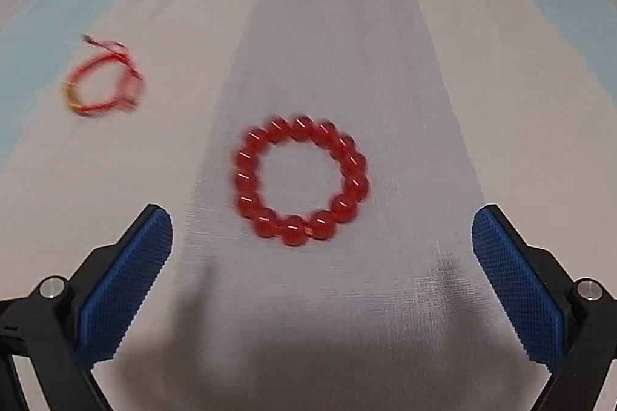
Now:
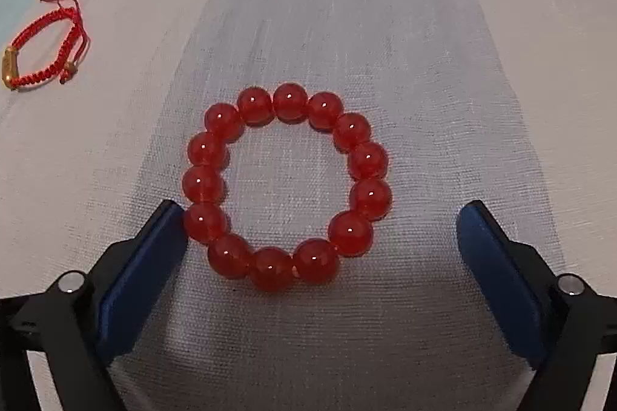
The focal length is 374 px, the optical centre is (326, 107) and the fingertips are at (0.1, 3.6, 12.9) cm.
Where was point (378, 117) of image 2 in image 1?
[360, 138]
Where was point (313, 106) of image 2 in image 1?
[316, 130]
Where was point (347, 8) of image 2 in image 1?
[339, 59]
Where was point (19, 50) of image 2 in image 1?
[78, 83]
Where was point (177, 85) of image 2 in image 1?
[220, 113]
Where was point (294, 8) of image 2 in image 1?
[300, 57]
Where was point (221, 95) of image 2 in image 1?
[252, 121]
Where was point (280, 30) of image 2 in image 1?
[290, 74]
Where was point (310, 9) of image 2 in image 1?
[312, 59]
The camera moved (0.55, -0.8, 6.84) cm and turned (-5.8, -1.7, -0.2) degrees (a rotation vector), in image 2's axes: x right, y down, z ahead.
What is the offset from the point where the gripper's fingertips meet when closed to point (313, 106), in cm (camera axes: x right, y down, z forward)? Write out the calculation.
Same point in image 1: (316, 130)
Lens distortion: small
Corrected for the turn = (316, 130) rotated by (5.8, 1.7, 0.2) degrees = (327, 92)
Shift in x = 327 − 313 = 14 px
Pixels from centre = 327 − 326 = 1 px
Depth = (focal length × move right − pixels from centre × move ahead) ÷ shift = (374 × 0.55 − 1 × 6.84) ÷ 14 = (205.7 − 6.84) ÷ 14 = 198.86 ÷ 14 = 14.2 cm
Right of the camera = (x − centre x) × depth ÷ focal length = (313 − 326) × 14.2 ÷ 374 = -0.5 cm
Down from the camera = (y − centre y) × depth ÷ focal length = (106 − 107) × 14.2 ÷ 374 = 0.0 cm
Offset = (right, down, depth) − fingertips = (-0.5, 0.0, 14.2) − (0.1, 3.6, 12.9) = (-0.6, -3.6, 1.3) cm
Between the fingers? no
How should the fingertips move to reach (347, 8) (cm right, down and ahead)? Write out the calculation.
Same point in image 1: (339, 59)
Lens distortion: too large to triangulate
Depth by eye ≈ 17.8 cm
Right of the camera = (x − centre x) × depth ÷ focal length = (347 − 326) × 17.8 ÷ 374 = 1.0 cm
Down from the camera = (y − centre y) × depth ÷ focal length = (8 − 107) × 17.8 ÷ 374 = -4.7 cm
Offset = (right, down, depth) − fingertips = (1.0, -4.7, 17.8) − (0.1, 3.6, 12.9) = (0.9, -8.3, 4.9) cm
Between the fingers? no
